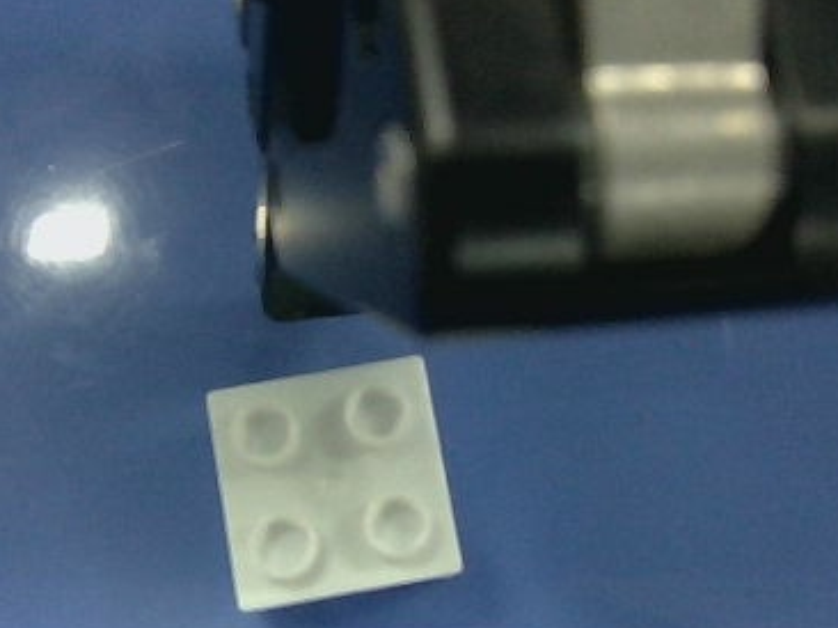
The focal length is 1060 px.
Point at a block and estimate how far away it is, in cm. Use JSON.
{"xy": [333, 477], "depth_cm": 15.0}
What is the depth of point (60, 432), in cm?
17.2
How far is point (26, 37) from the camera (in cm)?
18.4
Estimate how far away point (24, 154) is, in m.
0.180
